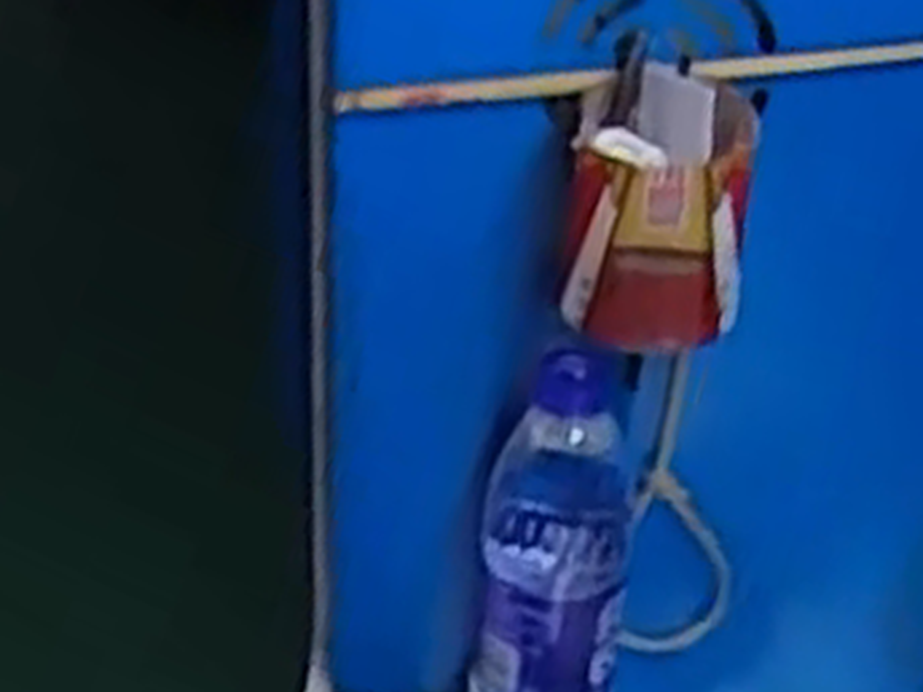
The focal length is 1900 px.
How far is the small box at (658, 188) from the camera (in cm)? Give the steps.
Endpoints: (671, 64), (638, 354)
Actual size ≈ 11.1 cm
Size in pixels = √((671 − 638)² + (354 − 64)²) = 292 px
Distance from the camera = focal length × actual size ÷ size in pixels = 1900 × 11.1 ÷ 292 = 72.2 cm
